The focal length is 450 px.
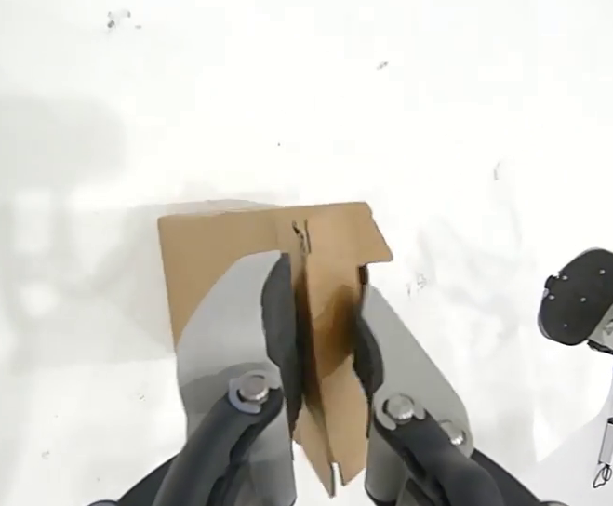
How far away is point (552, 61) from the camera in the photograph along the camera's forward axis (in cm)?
44.2

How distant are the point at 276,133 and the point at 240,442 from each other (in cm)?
23.0

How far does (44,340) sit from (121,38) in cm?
15.1

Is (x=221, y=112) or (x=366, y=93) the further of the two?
(x=366, y=93)

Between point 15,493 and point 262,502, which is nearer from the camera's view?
point 262,502

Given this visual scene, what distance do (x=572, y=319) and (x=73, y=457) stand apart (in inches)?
11.05

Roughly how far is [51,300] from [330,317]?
16.2cm

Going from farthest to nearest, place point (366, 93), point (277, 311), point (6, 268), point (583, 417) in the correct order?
point (583, 417), point (366, 93), point (6, 268), point (277, 311)

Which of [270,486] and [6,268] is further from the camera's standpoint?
[6,268]

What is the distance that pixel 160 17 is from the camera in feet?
0.781

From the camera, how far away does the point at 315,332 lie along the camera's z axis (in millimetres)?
114

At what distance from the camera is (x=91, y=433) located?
229mm

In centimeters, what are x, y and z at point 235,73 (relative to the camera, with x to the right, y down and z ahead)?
(-4.0, -10.1, 26.3)

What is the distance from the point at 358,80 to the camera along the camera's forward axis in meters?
0.313

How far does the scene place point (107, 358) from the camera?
0.231 meters

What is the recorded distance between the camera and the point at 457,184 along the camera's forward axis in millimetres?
380

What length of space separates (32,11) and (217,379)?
20.3cm

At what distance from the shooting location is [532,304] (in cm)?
46.6

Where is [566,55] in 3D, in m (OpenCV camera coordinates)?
(0.265, -0.203, 0.455)

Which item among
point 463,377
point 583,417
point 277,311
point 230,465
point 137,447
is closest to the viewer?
point 230,465

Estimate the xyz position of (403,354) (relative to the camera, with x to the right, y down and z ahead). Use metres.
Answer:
(0.022, 0.023, 0.100)

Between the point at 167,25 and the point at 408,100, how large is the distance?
0.178m

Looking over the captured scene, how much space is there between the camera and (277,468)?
83 millimetres
